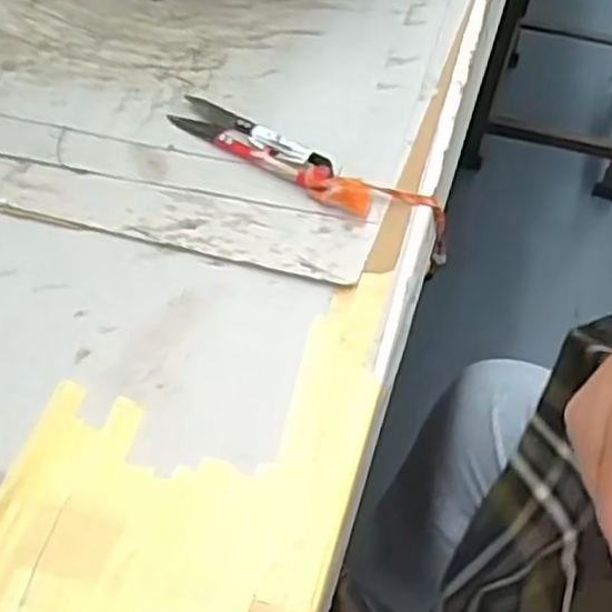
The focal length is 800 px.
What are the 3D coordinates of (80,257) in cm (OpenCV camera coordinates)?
(-11.0, -2.4, 39.5)

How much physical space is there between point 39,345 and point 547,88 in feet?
4.650

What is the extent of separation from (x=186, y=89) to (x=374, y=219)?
0.146 meters

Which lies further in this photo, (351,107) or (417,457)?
(417,457)

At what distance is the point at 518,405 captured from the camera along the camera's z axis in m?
0.616

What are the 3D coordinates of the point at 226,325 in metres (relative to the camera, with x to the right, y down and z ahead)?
(-0.036, 0.009, 0.364)

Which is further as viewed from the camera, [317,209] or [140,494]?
[317,209]

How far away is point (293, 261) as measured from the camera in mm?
380

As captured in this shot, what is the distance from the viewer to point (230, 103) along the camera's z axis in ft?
1.475

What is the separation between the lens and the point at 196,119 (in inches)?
17.51

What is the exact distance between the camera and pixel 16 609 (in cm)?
29.2

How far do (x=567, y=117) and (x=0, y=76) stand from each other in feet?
4.478

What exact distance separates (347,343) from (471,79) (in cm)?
19.3

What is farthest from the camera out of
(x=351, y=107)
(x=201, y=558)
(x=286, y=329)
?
(x=351, y=107)

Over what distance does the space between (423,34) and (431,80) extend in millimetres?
41

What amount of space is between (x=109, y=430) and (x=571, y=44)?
139.0 cm

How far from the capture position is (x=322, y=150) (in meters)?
0.413

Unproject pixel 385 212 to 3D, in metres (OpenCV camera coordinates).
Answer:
(0.040, -0.046, 0.399)

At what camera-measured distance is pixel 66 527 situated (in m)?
0.309

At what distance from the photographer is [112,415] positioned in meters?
0.338

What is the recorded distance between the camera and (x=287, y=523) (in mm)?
308

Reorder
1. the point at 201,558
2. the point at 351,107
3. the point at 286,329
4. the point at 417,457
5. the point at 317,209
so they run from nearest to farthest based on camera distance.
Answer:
the point at 201,558 < the point at 286,329 < the point at 317,209 < the point at 351,107 < the point at 417,457

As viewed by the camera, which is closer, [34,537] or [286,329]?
[34,537]
